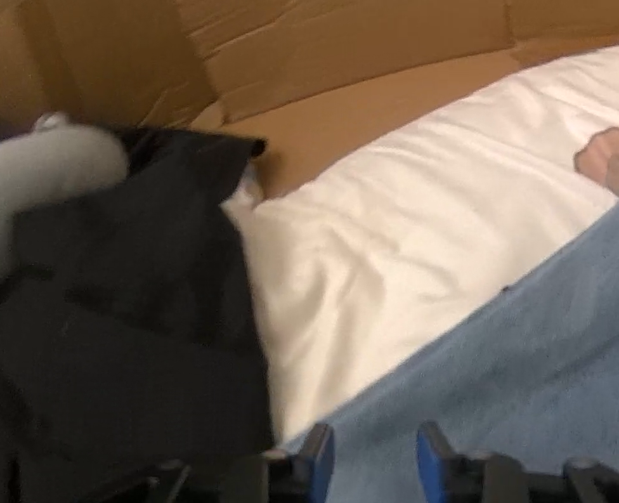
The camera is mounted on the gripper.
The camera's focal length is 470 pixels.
Operator: what depth is the cardboard wall @ column 441, row 3 at
A) 75.6 cm B) 265.4 cm C) 141.7 cm D) 40.4 cm
Robot: D) 40.4 cm
Operator: Is distance camera to the cream bed sheet @ column 441, row 206 smaller than 17 cm?
A) No B) Yes
Robot: A) No
Operator: Can you tell if point column 611, row 292 is closer to the camera than point column 465, row 287?
A) Yes B) No
Robot: A) Yes
Operator: I'm trying to figure out how much farther back point column 401, row 33 is than point column 521, row 311. Any idea?
A) 93.2 cm B) 22.2 cm C) 57.8 cm D) 35.8 cm
Robot: B) 22.2 cm
